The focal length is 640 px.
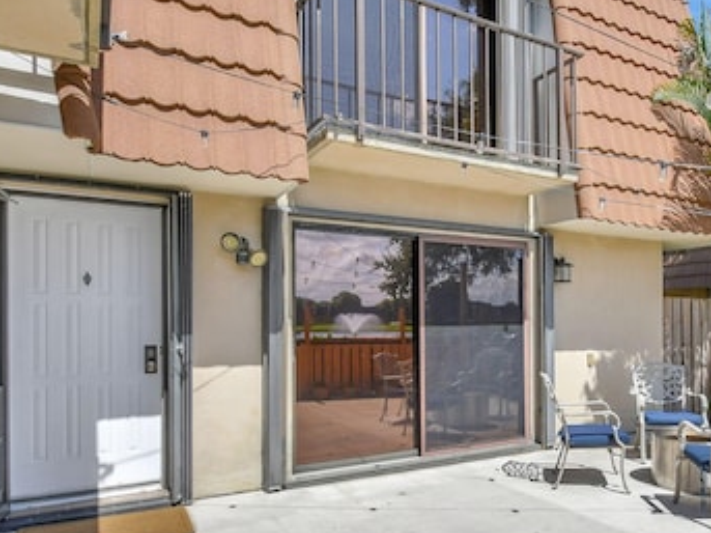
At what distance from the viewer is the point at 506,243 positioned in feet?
21.3

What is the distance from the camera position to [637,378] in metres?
6.41

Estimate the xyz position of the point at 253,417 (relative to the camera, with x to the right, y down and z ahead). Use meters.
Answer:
(-0.80, 1.25, 5.39)

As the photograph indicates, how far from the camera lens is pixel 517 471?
221 inches

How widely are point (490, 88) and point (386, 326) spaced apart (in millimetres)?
2802

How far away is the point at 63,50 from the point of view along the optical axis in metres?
3.42

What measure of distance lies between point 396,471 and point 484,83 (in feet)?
13.1

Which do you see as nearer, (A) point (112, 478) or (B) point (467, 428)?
(A) point (112, 478)

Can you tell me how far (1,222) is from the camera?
5.01m

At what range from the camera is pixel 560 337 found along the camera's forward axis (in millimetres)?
6773

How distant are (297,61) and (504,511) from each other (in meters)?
3.78

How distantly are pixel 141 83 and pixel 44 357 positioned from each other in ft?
6.92

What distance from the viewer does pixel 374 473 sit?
569 centimetres

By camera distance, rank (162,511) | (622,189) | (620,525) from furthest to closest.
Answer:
(622,189) → (162,511) → (620,525)

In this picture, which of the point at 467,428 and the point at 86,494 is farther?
the point at 467,428

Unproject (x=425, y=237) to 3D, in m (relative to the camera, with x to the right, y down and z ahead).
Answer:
(0.69, -0.27, 6.08)

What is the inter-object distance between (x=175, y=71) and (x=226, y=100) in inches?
14.3

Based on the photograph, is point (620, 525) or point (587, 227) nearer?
point (620, 525)

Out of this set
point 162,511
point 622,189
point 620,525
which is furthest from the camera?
point 622,189

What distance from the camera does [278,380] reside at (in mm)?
5372

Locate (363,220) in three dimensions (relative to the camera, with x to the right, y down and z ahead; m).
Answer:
(0.10, -0.40, 5.77)

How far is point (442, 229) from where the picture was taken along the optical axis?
20.1ft

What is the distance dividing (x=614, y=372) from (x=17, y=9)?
6.40 meters
